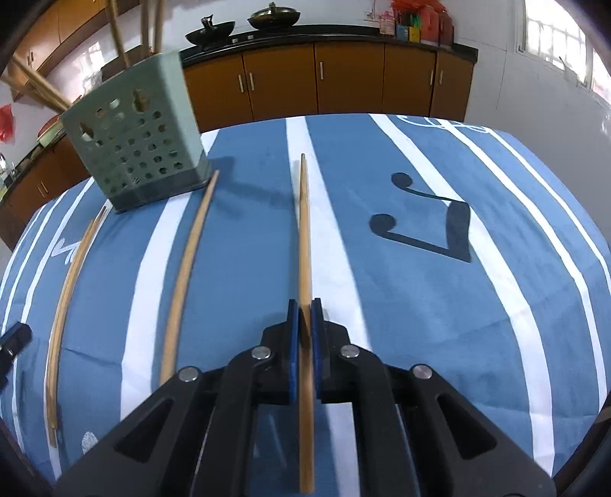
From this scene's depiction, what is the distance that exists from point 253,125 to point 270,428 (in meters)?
0.353

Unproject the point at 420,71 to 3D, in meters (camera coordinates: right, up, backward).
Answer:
(0.724, 1.109, -1.017)

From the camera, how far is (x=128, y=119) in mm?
138

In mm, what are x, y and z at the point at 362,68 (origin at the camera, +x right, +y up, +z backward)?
(331, 1029, -1013)

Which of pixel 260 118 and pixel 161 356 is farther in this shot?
pixel 260 118

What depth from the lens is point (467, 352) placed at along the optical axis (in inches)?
4.07

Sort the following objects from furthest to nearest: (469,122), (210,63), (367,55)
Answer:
1. (469,122)
2. (367,55)
3. (210,63)

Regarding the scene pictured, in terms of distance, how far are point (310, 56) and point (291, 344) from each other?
136.0 centimetres

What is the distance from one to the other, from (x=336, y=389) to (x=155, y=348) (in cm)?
11.9

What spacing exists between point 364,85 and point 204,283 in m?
1.433

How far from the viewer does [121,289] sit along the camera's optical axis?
146 mm

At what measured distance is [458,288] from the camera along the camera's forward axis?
13.0 centimetres

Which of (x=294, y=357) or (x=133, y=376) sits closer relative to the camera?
(x=294, y=357)

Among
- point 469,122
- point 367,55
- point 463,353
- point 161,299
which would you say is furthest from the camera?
point 469,122

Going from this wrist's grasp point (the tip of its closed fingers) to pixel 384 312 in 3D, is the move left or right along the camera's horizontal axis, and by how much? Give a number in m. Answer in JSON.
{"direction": "right", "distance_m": 0.045}

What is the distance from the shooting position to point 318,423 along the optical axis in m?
0.092

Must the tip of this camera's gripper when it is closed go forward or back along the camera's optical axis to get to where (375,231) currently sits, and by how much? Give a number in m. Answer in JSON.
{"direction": "forward", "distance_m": 0.036}

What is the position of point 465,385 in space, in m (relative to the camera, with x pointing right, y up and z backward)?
(0.090, -0.076, -0.091)

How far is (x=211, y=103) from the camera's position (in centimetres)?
104.4

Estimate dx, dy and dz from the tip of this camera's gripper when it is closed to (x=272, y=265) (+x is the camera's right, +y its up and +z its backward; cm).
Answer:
(-2.2, 2.6, -2.4)

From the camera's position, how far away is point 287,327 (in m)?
0.096

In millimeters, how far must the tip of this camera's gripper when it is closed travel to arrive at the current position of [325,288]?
20

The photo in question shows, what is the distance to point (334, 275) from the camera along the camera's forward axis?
14.5 cm

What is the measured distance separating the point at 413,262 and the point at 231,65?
130.7 centimetres

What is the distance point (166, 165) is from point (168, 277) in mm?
114

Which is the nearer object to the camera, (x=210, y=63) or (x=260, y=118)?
(x=210, y=63)

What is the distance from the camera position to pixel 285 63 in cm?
95.3
